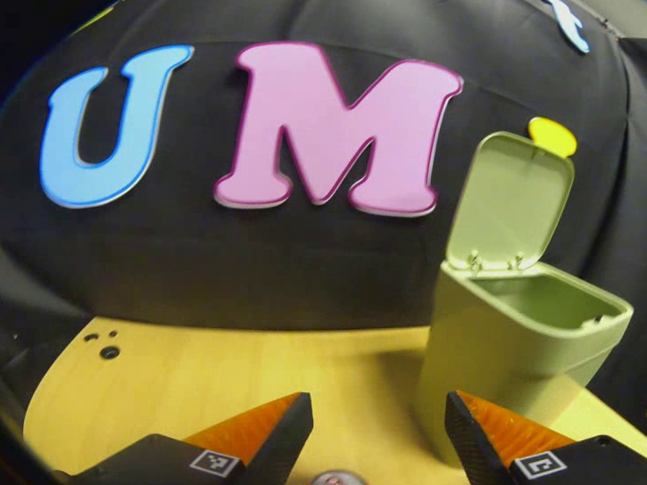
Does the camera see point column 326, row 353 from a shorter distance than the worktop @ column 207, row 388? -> no
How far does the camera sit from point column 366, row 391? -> Roughly 42.8 cm from the viewpoint.
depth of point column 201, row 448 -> Somewhere near 7.1 cm.
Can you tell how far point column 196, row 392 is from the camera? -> Estimated at 39.3 cm.
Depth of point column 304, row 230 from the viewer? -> 47.1 cm or so.
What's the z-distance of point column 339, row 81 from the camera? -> I'd say 38.1 cm.
